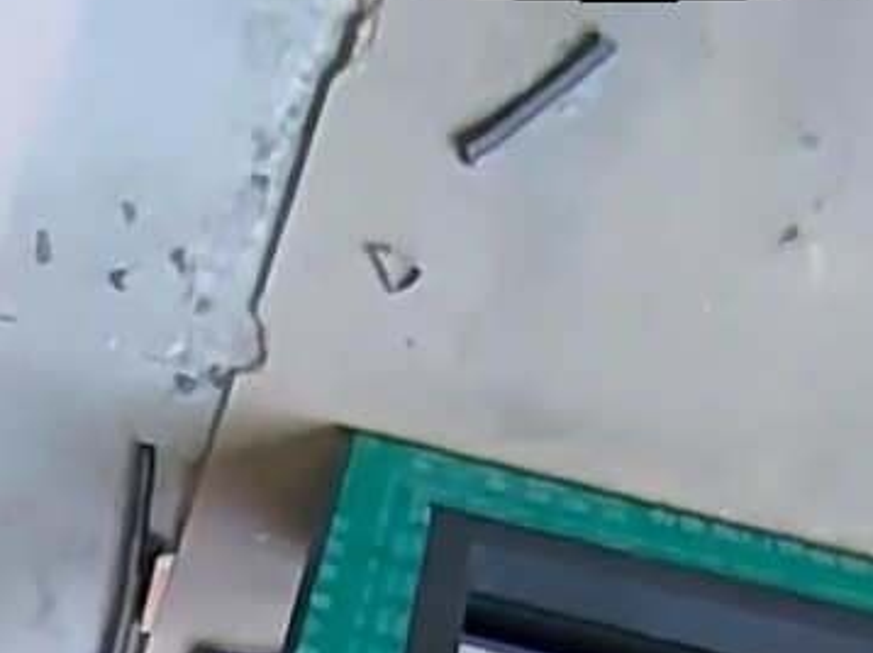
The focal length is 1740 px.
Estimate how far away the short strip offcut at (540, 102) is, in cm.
80.1
